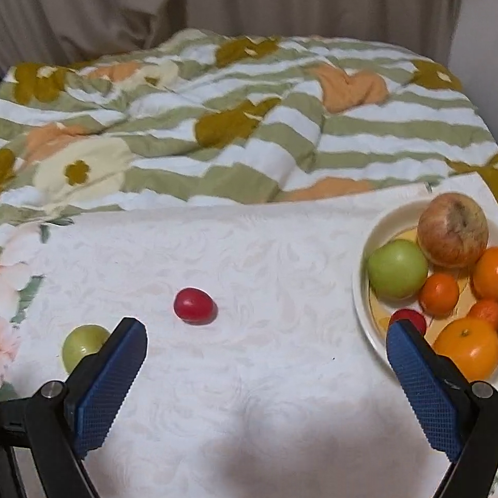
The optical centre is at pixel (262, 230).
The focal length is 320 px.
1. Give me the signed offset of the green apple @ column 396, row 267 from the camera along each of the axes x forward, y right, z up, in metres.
[0.236, 0.105, -0.024]
